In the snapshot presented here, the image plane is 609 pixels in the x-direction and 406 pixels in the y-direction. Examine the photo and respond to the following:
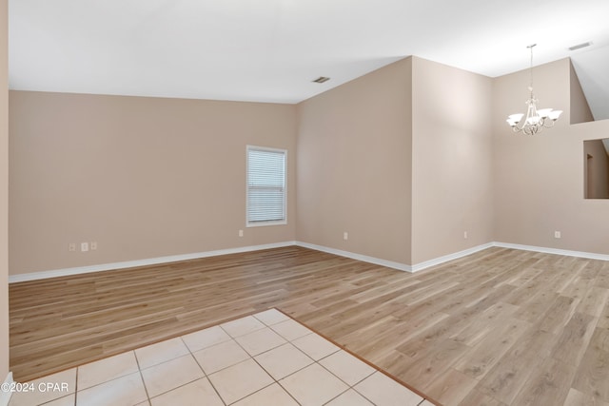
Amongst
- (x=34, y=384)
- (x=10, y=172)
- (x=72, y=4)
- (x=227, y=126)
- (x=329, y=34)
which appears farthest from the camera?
(x=227, y=126)

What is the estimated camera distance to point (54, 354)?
2082mm

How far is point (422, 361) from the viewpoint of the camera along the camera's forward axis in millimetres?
1940

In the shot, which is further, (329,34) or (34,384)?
(329,34)

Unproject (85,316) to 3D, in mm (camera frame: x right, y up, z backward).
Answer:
(-2115, -1092, -2721)

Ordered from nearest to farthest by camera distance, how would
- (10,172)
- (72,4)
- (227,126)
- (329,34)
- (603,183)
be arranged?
(72,4), (329,34), (10,172), (227,126), (603,183)

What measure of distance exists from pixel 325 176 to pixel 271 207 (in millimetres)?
1363

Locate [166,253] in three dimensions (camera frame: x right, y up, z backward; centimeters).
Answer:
(-233, -85, -475)

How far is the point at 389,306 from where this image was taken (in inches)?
113

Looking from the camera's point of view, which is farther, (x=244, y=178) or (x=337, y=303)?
(x=244, y=178)

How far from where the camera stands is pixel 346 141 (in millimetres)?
5031

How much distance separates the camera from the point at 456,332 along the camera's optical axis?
2.35m

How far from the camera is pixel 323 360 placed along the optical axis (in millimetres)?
1962

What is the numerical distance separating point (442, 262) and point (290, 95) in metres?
4.01

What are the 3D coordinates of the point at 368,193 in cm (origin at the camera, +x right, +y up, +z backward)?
(106, 16, -466)

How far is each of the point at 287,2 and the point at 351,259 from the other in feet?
12.3

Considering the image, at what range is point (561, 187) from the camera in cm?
488

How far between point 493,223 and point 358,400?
5.46 metres

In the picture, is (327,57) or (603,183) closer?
(327,57)

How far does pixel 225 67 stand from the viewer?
3.82 meters

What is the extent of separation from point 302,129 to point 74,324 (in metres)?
4.80

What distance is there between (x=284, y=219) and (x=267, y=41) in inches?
143

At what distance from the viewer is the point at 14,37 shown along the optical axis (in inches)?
106
